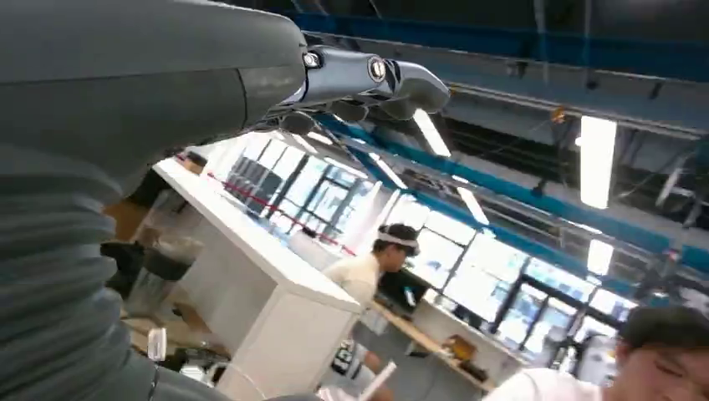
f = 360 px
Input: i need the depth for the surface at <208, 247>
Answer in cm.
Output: About 97.3 cm.
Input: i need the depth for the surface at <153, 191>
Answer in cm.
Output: About 109.4 cm.
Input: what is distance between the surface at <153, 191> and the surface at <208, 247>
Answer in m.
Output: About 0.293 m.
